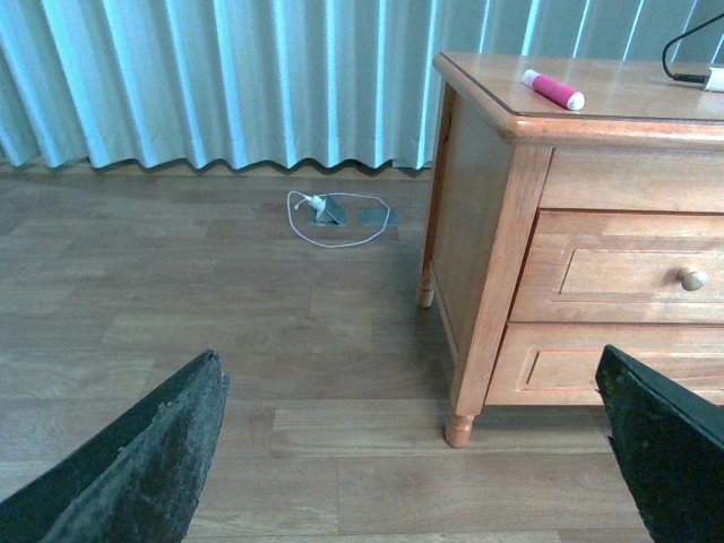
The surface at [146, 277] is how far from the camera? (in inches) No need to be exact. 42 in
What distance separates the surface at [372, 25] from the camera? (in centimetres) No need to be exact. 133 cm
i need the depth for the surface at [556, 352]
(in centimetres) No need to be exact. 57 cm
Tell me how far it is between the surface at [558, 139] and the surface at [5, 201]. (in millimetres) 1588 mm
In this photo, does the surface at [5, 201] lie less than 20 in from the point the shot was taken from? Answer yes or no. no
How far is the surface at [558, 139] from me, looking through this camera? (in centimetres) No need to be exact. 40 cm
